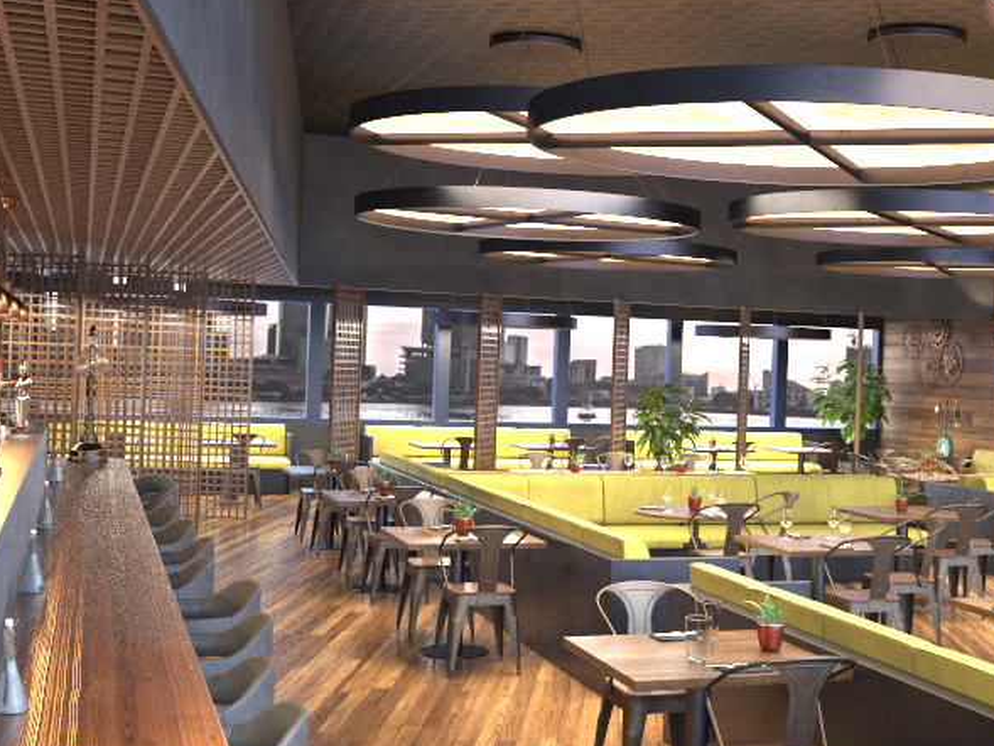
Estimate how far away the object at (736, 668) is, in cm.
574.4
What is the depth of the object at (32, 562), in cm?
491.5
